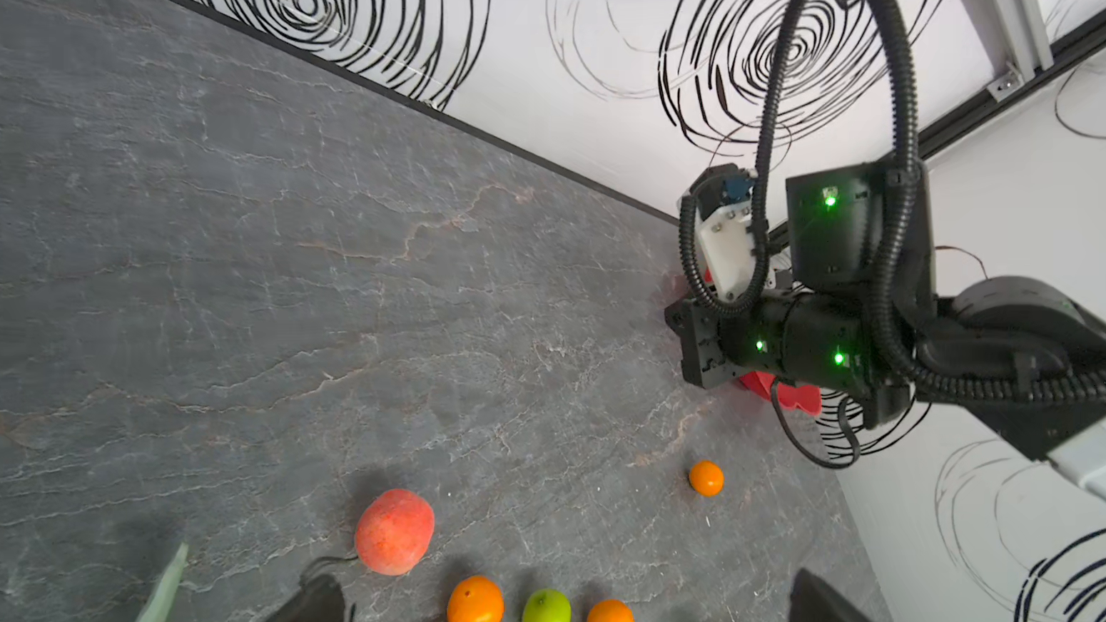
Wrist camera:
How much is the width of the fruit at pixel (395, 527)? 3.8 cm
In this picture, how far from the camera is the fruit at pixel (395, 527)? 25.7 cm
